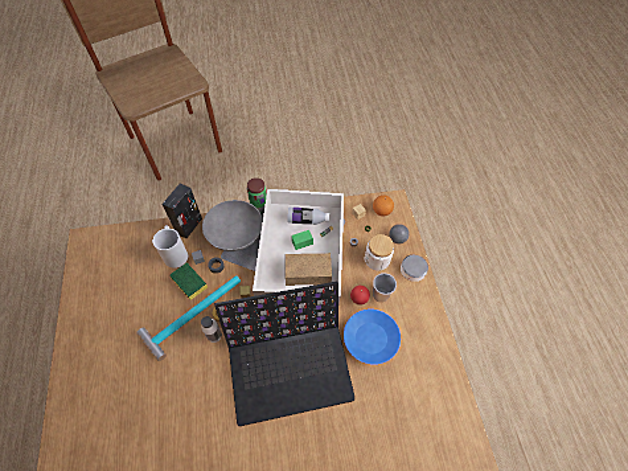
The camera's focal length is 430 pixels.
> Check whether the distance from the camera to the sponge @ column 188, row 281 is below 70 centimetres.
no
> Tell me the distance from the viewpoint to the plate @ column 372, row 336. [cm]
127 centimetres
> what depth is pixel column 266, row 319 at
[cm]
118 centimetres
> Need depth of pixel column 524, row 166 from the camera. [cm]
254 centimetres
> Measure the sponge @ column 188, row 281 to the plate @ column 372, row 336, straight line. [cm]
59 centimetres
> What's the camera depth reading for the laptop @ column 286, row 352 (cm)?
123 centimetres
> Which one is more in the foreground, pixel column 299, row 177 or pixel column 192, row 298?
pixel column 192, row 298
